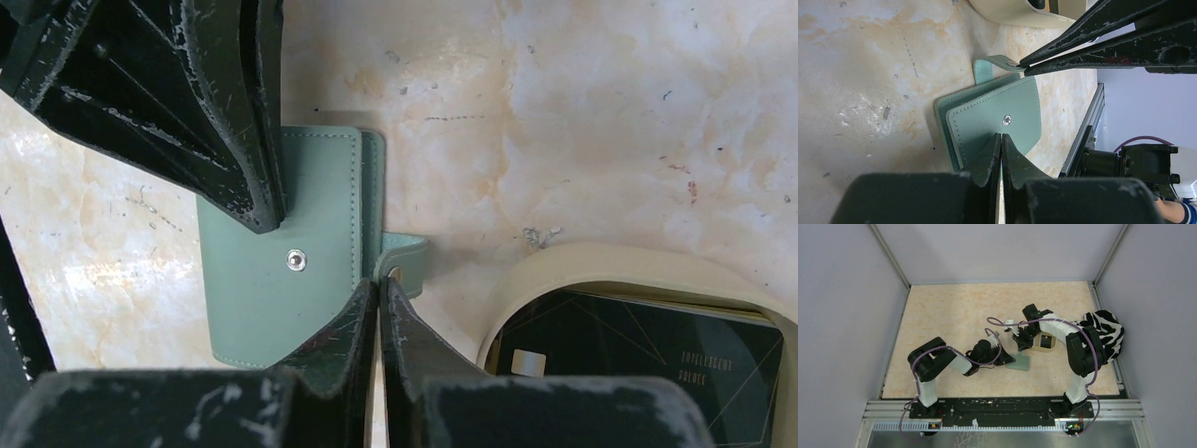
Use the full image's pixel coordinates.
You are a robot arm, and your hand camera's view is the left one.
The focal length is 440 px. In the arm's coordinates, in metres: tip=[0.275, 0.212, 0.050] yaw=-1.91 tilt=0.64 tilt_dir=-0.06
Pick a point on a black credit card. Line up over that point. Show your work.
Black credit card: at (653, 351)
Going straight down, the gripper lands at: (398, 254)
Offset right in the picture ≈ 0.091 m
Offset up in the picture ≈ -0.019 m
Picture right, in the arm's axes = (cos(yaw), sin(yaw)) = (cos(-1.91), sin(-1.91)) = (-0.333, -0.943)
Picture up, in the arm's axes = (-sin(yaw), cos(yaw)) = (0.943, -0.333)
Move = offset right × picture right + offset up × picture up = 0.091 × (-0.333, -0.943) + (-0.019) × (0.943, -0.333) = (-0.048, -0.079) m
Target = tip + move = (0.275, 0.212) + (-0.048, -0.079) = (0.227, 0.133) m
Distance to move = √((-0.048)² + (-0.079)²) = 0.092 m
Lined up already (within 0.02 m)? 0.092 ≥ 0.02, so no
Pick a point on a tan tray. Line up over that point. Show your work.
Tan tray: at (663, 259)
Going straight down, the gripper lands at: (398, 254)
Offset right in the picture ≈ 0.091 m
Offset up in the picture ≈ 0.013 m
Picture right, in the arm's axes = (cos(yaw), sin(yaw)) = (cos(-1.91), sin(-1.91)) = (-0.333, -0.943)
Picture up, in the arm's axes = (-sin(yaw), cos(yaw)) = (0.943, -0.333)
Move = offset right × picture right + offset up × picture up = 0.091 × (-0.333, -0.943) + 0.013 × (0.943, -0.333) = (-0.018, -0.090) m
Target = tip + move = (0.275, 0.212) + (-0.018, -0.090) = (0.257, 0.122) m
Distance to move = √((-0.018)² + (-0.090)²) = 0.092 m
Lined up already (within 0.02 m)? 0.092 ≥ 0.02, so no
